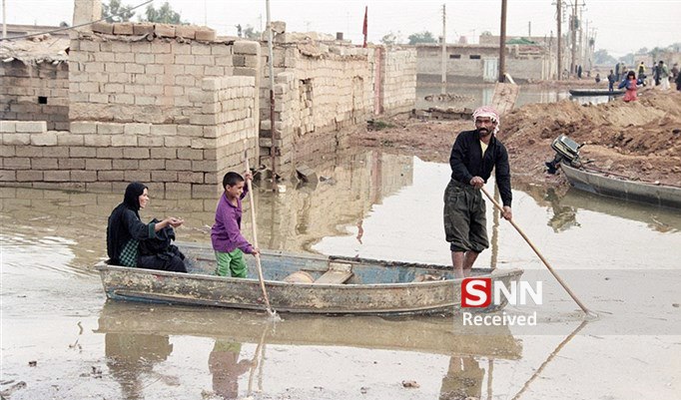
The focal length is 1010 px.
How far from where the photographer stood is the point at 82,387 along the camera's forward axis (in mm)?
6539

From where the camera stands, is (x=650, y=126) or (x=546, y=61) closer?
(x=650, y=126)

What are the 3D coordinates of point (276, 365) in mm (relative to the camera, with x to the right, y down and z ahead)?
(-460, 1184, 7199)

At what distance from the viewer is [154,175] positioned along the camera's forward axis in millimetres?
15312

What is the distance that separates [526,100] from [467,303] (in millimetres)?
37851

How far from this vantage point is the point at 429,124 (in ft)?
98.4

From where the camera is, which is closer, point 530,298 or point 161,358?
point 161,358

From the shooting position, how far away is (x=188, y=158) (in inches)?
600

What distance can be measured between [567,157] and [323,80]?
7.47m

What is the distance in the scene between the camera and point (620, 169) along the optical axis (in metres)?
18.0

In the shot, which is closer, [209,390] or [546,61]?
[209,390]

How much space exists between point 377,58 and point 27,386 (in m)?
26.3

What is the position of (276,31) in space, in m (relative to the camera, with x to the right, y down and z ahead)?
(-1.25, -3.28, 19.61)

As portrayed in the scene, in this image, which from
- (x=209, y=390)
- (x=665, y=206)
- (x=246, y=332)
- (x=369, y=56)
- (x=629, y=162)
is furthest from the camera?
(x=369, y=56)

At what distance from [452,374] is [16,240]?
21.6ft

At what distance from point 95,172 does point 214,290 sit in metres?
7.37

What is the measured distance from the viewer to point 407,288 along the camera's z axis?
8359mm

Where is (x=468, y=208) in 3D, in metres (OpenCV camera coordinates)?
(1.11, 0.08, 8.71)

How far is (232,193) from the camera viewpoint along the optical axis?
28.4 ft

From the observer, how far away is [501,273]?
8.55m

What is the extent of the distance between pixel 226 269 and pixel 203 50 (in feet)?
35.3

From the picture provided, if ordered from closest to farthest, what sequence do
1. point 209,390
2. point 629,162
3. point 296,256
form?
point 209,390 → point 296,256 → point 629,162

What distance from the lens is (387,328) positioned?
824cm
